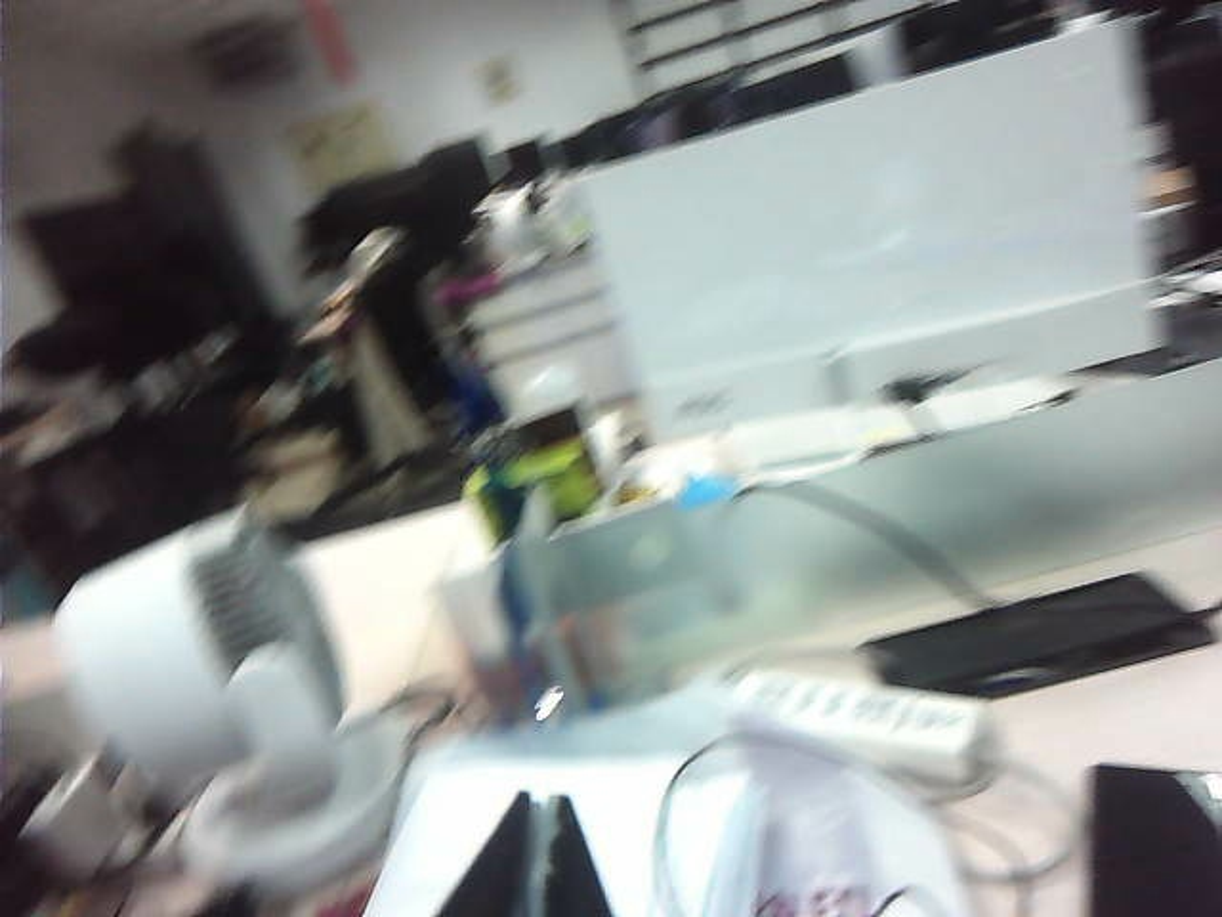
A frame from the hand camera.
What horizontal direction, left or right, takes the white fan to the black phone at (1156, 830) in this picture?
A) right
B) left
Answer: A)
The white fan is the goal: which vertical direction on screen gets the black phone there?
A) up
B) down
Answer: A)
